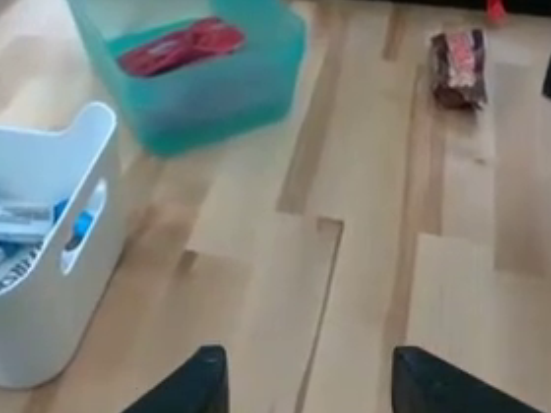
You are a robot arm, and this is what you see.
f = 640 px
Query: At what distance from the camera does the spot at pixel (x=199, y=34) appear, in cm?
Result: around 51.8 centimeters
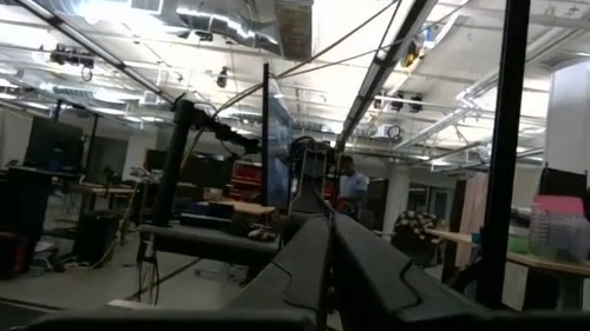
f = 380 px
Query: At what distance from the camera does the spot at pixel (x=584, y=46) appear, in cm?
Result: around 335.3 centimeters
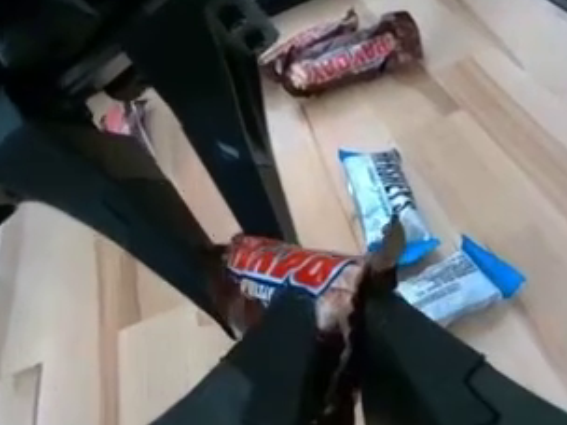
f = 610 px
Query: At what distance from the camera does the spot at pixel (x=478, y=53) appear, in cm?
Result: around 38.6 centimeters
